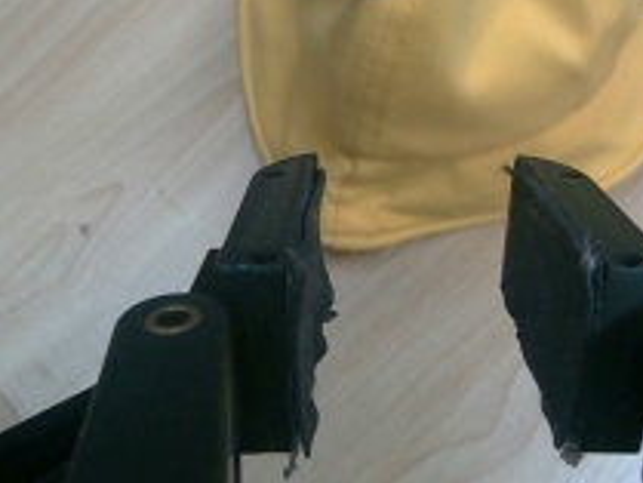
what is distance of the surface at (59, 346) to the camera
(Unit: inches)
Approx. 9.9in.

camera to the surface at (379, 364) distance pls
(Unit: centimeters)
Approx. 23.8cm.

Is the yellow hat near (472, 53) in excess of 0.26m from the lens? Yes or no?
No.

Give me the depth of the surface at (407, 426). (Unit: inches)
Approx. 9.2in.

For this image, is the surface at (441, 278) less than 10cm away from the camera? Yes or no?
No.

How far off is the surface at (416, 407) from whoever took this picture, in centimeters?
Approx. 23.4cm.

